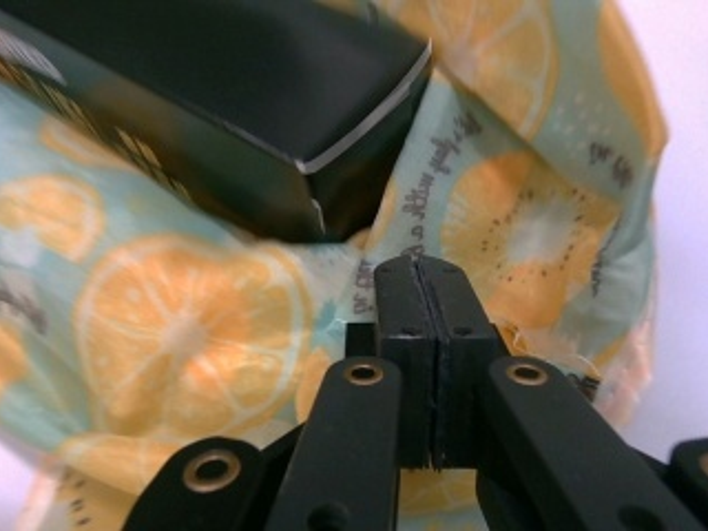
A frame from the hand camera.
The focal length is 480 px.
Question: Point to an orange-print cloth. It may not be in the frame, in which case answer "not visible".
Answer: <182, 310>

Question: Give a pixel on a black box, and its distance along the optical axis in centimetres. It may not be in the frame, in which case answer "not visible".
Answer: <226, 100>, 10.5cm

